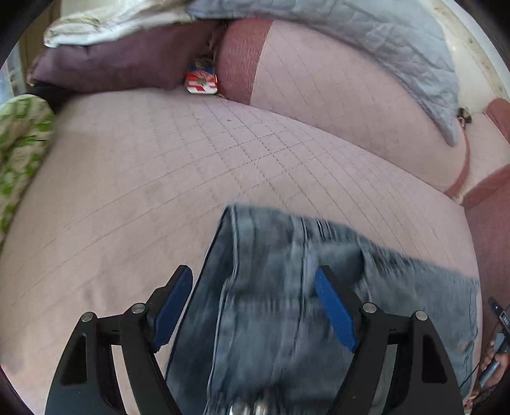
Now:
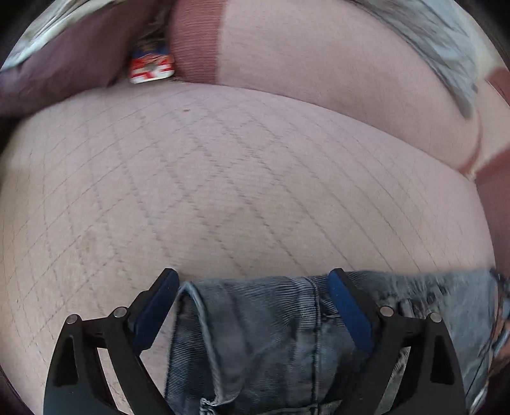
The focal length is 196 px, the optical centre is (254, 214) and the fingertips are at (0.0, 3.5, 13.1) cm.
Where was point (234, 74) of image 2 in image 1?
[262, 99]
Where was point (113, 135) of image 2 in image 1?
[175, 126]
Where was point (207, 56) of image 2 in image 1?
[245, 81]
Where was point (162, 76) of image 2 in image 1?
[210, 91]
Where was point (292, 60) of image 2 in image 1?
[306, 92]
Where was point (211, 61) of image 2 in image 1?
[247, 86]
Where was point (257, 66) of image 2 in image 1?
[280, 94]
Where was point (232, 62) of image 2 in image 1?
[262, 89]
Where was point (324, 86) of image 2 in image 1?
[329, 115]
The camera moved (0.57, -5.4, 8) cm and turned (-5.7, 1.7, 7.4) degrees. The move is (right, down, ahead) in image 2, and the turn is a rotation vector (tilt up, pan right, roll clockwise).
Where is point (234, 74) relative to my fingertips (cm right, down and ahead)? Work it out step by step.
In image 1: (262, 99)
Lens distortion: too large to triangulate
Depth ≈ 22.2 cm
Right of the camera ≈ -2.8 cm
Down from the camera ≈ -19.4 cm
From the fingertips = (right, down, depth) - fingertips = (-2.8, -19.4, 22.2) - (0.0, 3.5, 13.1) = (-2.8, -22.9, 9.1) cm
Between the fingers? no
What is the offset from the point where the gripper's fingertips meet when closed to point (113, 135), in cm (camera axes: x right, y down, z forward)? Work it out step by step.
In image 1: (175, 126)
Lens distortion: too large to triangulate
Depth ≈ 15.1 cm
Right of the camera ≈ -14.4 cm
Down from the camera ≈ -8.0 cm
From the fingertips = (right, down, depth) - fingertips = (-14.4, -8.0, 15.1) - (0.0, 3.5, 13.1) = (-14.4, -11.5, 2.0) cm
Between the fingers? no
